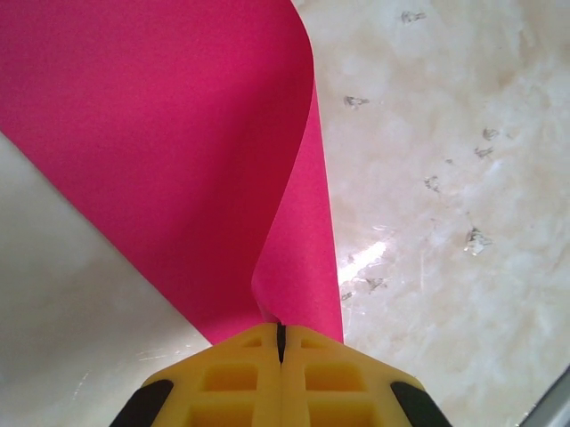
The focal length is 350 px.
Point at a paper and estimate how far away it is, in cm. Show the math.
Position in the image: (166, 115)
Edges: (43, 173), (323, 167)
Span in pixels = √((323 - 43)² + (173 - 167)²) = 280 px
Real span ≈ 10.1 cm
Distance from the camera = focal length · real span / span in pixels = 350 · 10.1 / 280 = 12.6 cm
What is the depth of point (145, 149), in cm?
12.1
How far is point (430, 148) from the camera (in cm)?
16.8
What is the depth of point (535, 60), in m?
0.192
